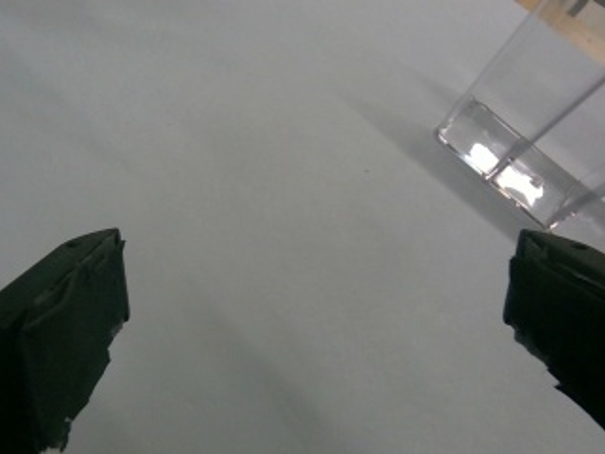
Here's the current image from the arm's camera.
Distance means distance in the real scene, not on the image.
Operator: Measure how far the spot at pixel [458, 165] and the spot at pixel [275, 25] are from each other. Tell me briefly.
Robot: 14.7 cm
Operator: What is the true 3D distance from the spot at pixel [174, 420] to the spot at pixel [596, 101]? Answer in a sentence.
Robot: That's roughly 22.6 cm.
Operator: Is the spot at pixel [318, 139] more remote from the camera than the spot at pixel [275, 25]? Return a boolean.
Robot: False
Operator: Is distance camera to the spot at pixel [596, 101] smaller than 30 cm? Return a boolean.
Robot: True
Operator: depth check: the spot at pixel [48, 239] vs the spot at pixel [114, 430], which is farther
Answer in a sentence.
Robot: The spot at pixel [48, 239] is more distant.
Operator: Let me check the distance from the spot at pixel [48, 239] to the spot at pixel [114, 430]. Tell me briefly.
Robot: About 8.1 cm, straight-line.
